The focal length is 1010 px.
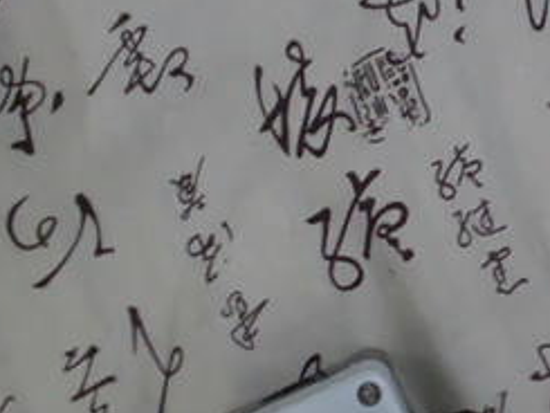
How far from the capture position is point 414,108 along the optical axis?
0.38 metres

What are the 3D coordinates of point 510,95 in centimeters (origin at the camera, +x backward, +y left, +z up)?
(-37.6, -8.9, 4.2)

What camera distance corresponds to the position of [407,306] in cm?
37.6

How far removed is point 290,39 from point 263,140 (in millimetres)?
39

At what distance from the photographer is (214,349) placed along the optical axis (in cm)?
38.5

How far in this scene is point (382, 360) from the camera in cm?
35.8

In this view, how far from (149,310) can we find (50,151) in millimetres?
69

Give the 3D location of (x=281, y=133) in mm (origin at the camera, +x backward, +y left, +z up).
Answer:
(-386, -3, 28)

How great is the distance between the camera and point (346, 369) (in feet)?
1.12

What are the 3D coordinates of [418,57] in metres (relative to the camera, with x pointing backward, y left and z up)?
(-0.379, -0.054, 0.056)

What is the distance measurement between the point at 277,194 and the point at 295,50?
5.4cm

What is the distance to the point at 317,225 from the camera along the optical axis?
1.255 ft

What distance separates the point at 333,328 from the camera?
381 millimetres

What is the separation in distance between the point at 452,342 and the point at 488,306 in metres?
0.02

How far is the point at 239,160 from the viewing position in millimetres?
386

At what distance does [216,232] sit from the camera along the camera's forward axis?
0.39 m

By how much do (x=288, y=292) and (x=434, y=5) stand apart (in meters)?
0.12

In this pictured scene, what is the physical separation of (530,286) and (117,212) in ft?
0.52
